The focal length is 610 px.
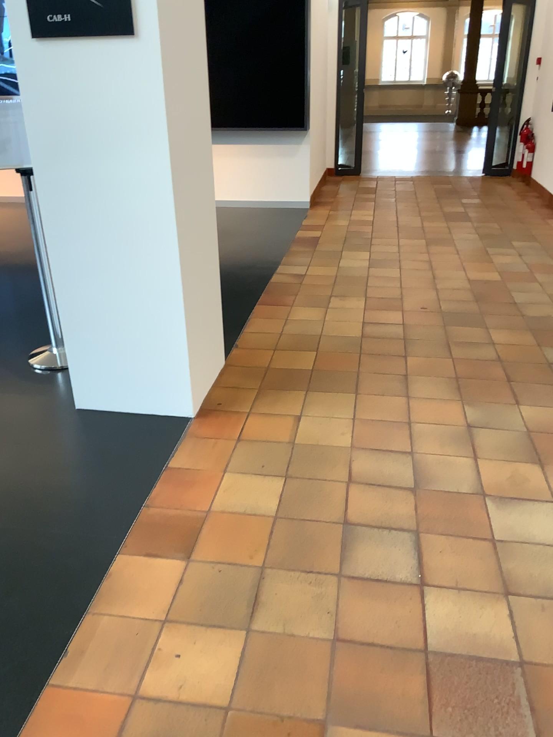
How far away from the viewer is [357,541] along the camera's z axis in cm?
210

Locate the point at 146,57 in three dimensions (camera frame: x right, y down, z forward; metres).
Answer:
(-0.47, -1.10, 2.23)

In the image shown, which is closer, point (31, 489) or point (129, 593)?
point (129, 593)

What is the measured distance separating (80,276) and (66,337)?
318 millimetres

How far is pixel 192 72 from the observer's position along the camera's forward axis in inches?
103

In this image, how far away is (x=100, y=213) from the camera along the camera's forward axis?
2506mm

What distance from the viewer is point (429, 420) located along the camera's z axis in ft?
9.27

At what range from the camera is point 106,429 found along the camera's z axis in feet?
9.25

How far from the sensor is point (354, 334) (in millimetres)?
3770

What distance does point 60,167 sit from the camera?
8.06ft

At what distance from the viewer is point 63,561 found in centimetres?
203

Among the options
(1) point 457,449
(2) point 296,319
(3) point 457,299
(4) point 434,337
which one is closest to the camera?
(1) point 457,449

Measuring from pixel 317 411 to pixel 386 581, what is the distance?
3.61 feet

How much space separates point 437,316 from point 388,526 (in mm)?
2162

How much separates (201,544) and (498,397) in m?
1.69

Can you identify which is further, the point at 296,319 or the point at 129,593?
the point at 296,319

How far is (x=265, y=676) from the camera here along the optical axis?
1629 mm

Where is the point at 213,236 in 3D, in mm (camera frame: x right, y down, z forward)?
(-309, -618, 3045)

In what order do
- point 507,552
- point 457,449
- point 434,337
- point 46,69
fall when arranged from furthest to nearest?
point 434,337 > point 457,449 > point 46,69 > point 507,552

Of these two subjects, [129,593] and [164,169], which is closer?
[129,593]

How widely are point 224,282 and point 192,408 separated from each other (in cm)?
190

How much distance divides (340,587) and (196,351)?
1.42 metres

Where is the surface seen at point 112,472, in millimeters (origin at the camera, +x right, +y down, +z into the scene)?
(-666, 456, 2502)
